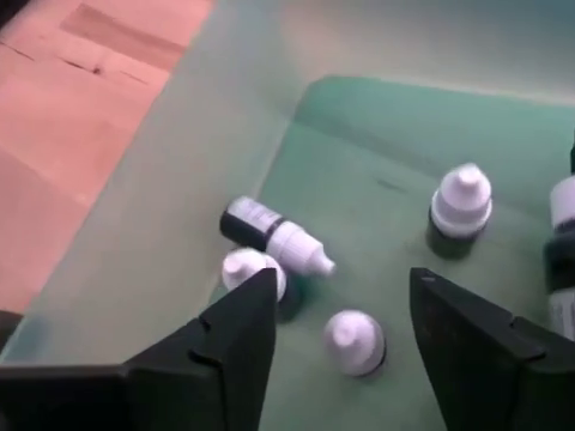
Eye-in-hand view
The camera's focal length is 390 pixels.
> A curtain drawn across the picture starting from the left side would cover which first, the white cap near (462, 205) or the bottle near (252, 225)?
the bottle
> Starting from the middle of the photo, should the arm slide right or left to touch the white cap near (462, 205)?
right
